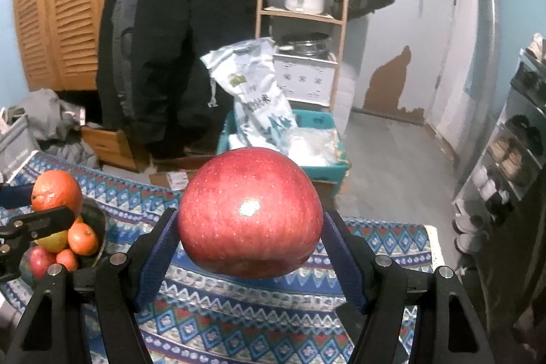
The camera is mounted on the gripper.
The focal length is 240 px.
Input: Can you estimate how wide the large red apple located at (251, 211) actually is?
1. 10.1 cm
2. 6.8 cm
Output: 2
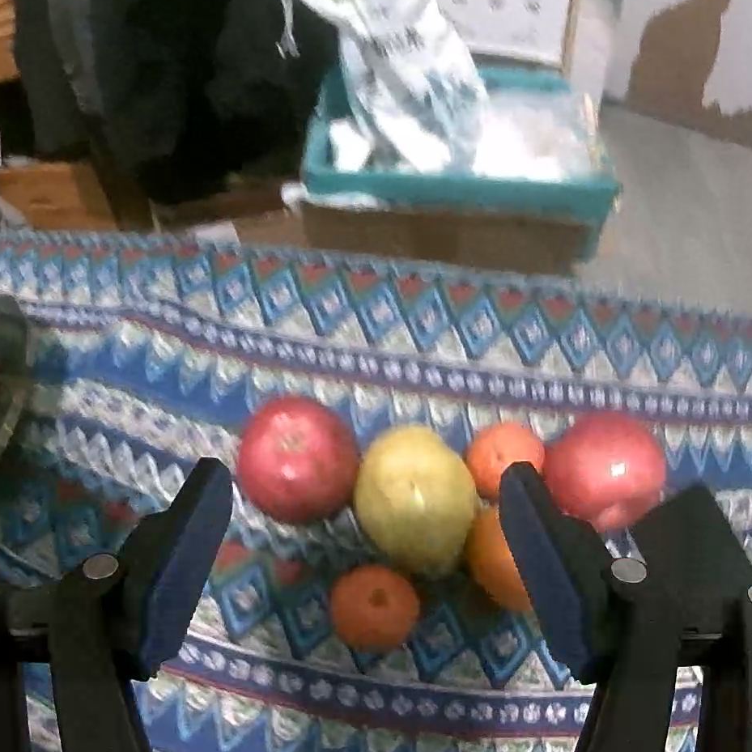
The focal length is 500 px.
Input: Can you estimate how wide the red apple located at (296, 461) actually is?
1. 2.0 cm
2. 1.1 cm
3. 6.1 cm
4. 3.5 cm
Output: 3
